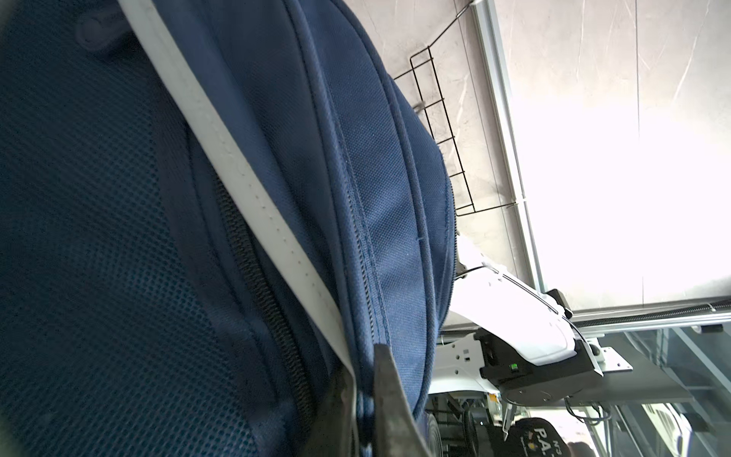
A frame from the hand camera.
Question: Need depth of the surface at column 487, row 128 from the camera. Give it in centimetres. Answer in JSON.
Answer: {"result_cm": 54.5}

Question: depth from camera for the surface at column 189, row 200
Give it in centimetres. Answer in JSON.
Answer: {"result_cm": 7.8}

Question: What's the camera's distance to the surface at column 658, row 42 (centimetres)? Answer in JSON.
Answer: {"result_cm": 43.0}

Question: distance camera the surface at column 547, row 269
Give it in centimetres. Answer in JSON.
Answer: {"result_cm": 64.8}

